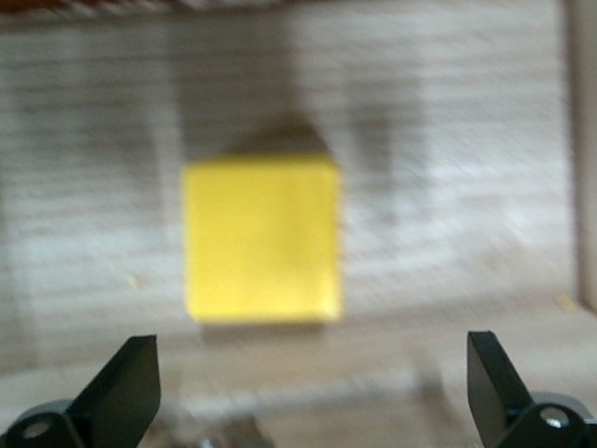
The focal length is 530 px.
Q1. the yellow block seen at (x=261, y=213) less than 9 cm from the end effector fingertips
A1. yes

